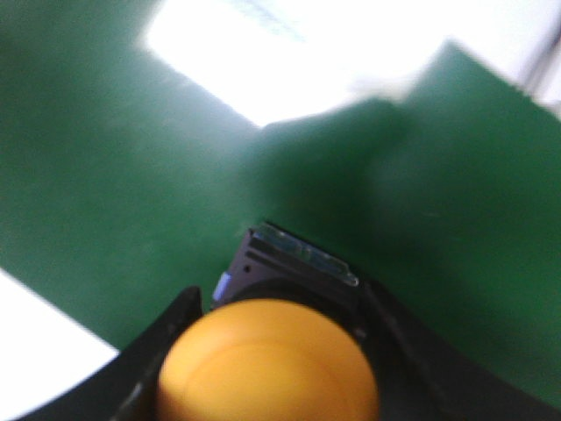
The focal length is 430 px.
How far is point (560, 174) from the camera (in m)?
0.132
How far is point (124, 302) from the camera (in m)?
0.152
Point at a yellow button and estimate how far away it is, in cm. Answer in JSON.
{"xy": [259, 360], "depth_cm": 6.6}
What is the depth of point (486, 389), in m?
0.064
